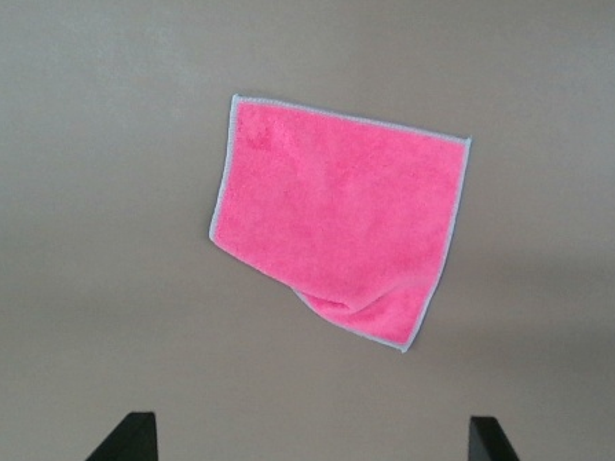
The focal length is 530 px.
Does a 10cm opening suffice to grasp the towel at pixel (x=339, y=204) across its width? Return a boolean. false
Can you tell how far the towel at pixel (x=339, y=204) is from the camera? 0.546m or so.
